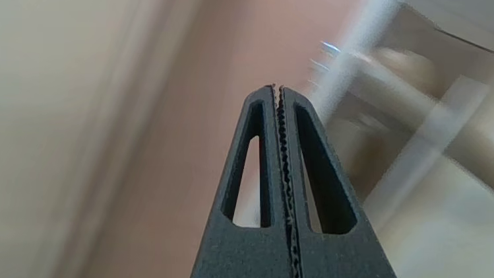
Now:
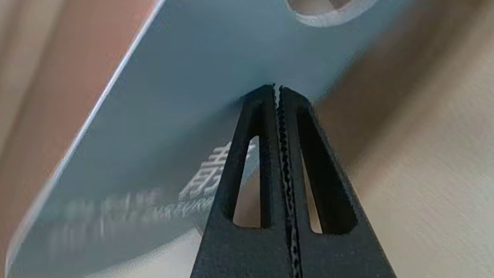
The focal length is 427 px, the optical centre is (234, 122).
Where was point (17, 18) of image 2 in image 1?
[136, 86]
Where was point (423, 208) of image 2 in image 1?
[422, 239]
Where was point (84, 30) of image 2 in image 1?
[186, 94]
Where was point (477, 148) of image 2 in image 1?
[451, 204]
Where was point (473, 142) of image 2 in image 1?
[449, 200]
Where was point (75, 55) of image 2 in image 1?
[179, 113]
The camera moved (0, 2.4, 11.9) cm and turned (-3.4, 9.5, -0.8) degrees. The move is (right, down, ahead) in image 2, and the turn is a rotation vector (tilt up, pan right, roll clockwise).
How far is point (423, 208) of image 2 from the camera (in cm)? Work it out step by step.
Same point in image 1: (422, 239)
Lens distortion: small
With the camera's turn undone = (422, 239) rotated by (3.4, -9.5, 0.8) degrees = (339, 208)
Parallax in x = 339 - 423 = -84 px
Pixels from centre = 339 - 234 = 105 px
Depth = (focal length × move right - pixels from centre × move ahead) / parallax = (427 × 0 - 105 × 11.9) / (-84) = (0 - 1249.5) / (-84) = -1249.5 / (-84) = 14.9 cm
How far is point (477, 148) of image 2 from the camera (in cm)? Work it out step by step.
Same point in image 1: (451, 204)
Lens distortion: small
With the camera's turn undone = (451, 204) rotated by (3.4, -9.5, 0.8) degrees = (366, 176)
Parallax in x = 366 - 477 = -111 px
Pixels from centre = 366 - 234 = 132 px
Depth = (focal length × move right - pixels from centre × move ahead) / parallax = (427 × 0 - 132 × 11.9) / (-111) = (0 - 1570.8) / (-111) = -1570.8 / (-111) = 14.2 cm
